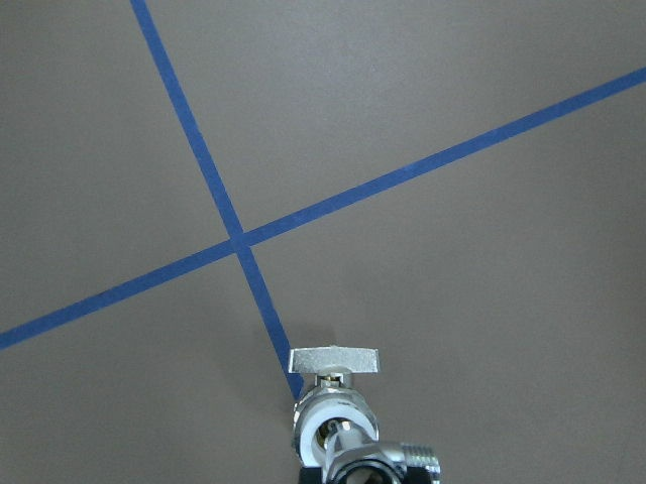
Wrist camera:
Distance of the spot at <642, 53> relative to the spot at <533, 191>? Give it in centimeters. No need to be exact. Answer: They're about 14 cm apart.
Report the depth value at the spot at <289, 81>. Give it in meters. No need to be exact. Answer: Somewhere near 0.33 m.
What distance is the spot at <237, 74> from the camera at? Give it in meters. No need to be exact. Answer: Looks like 0.33 m.
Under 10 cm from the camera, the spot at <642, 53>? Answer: No
